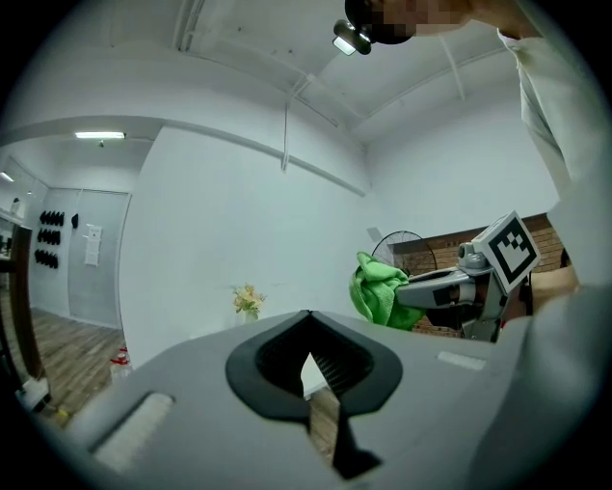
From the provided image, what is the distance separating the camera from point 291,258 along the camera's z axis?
1.124m

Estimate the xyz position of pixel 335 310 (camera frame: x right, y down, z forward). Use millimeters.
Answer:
(286, 627, 1311)

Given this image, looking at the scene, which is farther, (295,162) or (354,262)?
(354,262)

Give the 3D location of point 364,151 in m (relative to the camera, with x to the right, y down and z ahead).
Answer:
(1.044, -1.655, 2.210)

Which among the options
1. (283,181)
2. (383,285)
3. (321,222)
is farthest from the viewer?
(321,222)

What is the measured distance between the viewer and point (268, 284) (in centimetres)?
97.6

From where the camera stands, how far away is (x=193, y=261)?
720mm

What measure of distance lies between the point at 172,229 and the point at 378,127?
2916 millimetres

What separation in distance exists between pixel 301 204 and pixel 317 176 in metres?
0.446

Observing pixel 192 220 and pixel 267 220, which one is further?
pixel 267 220

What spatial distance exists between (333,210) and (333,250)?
1.438 feet

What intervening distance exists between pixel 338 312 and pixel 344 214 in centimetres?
106.7

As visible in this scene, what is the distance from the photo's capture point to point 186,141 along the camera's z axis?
729mm

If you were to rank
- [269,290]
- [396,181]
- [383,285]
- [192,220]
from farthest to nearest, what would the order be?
[396,181] → [269,290] → [192,220] → [383,285]

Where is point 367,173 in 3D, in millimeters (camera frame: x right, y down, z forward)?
(1018, -1187, 2142)

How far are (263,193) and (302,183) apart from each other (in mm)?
428

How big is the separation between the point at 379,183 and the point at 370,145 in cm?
82.9

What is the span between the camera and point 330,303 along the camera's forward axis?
128.0 centimetres

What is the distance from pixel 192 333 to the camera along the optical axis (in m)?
0.635

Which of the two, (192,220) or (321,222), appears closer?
(192,220)

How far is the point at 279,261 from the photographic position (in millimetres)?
1060

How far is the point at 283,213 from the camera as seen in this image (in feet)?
3.756

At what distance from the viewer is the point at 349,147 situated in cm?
193.5
